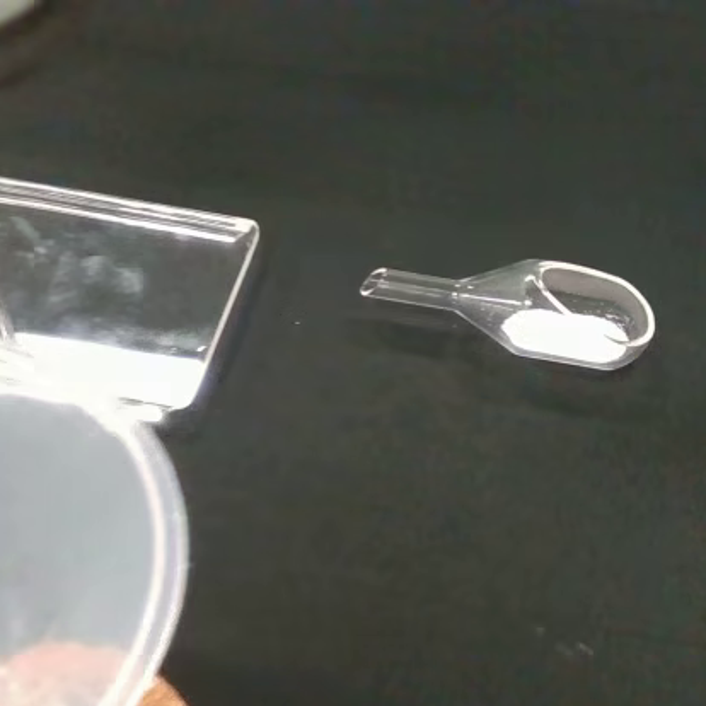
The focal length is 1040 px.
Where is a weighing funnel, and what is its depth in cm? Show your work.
Position in the image: (531, 318)
Edge pixels: (367, 279), (654, 329)
Span in pixels = sqrt((654 - 367)^2 + (329 - 279)^2) = 291 px
Real span ≈ 10.8 cm
Distance = focal length * real span / span in pixels = 1040 * 10.8 / 291 = 38.6 cm
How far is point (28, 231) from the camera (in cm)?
41.3
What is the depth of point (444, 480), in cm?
34.9
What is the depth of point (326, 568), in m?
0.327
